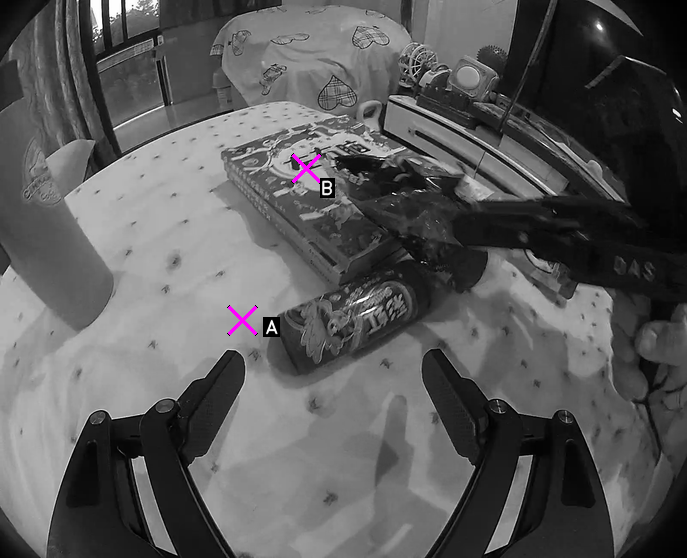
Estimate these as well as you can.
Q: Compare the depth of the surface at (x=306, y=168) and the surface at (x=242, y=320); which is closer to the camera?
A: surface at (x=242, y=320)
